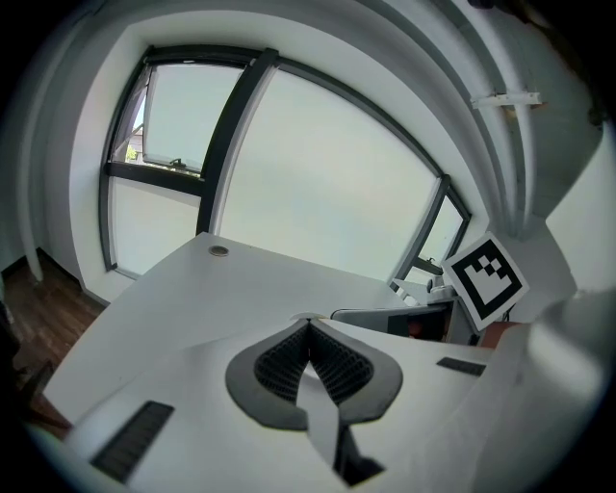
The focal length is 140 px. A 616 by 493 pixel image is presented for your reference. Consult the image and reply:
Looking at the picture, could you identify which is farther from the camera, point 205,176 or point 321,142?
point 321,142

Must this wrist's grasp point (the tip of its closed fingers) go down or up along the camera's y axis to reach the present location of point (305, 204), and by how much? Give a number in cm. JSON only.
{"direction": "up", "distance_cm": 29.7}

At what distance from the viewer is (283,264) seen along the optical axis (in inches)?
19.04

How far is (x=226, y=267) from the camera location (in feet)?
1.147

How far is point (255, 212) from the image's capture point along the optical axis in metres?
0.782

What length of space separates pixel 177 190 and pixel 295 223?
26.97 inches

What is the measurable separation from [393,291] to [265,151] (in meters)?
0.954

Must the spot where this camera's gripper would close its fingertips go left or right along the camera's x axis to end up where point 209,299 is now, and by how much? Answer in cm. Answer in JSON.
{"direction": "left", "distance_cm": 19.4}

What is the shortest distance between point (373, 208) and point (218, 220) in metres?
0.974

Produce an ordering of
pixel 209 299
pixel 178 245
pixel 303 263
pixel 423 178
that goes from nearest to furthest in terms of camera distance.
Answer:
pixel 209 299
pixel 303 263
pixel 178 245
pixel 423 178

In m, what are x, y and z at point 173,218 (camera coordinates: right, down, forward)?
(-0.770, -0.163, 0.652)

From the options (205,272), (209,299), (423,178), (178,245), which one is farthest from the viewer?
(423,178)

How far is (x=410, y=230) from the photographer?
106.6cm

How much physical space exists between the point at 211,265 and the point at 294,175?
2.070 ft

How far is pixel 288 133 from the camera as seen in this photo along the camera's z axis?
2.155ft

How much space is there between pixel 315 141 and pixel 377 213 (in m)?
0.617

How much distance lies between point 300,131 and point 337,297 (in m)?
0.822

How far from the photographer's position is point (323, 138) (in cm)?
69.9

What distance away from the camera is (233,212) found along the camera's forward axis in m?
0.755

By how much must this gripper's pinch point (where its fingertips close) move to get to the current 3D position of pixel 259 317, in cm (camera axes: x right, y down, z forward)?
(-10.0, 8.1, 14.1)

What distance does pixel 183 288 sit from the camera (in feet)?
0.747

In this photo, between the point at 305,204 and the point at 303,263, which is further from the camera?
the point at 305,204

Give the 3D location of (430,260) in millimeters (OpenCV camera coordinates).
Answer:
(1315, 151, 1285)

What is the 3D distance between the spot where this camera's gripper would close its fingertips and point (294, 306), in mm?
223

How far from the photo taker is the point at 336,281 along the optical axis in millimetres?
509

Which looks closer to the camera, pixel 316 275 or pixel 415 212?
pixel 316 275

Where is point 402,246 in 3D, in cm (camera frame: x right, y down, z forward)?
(80.5, -0.4, 110.9)
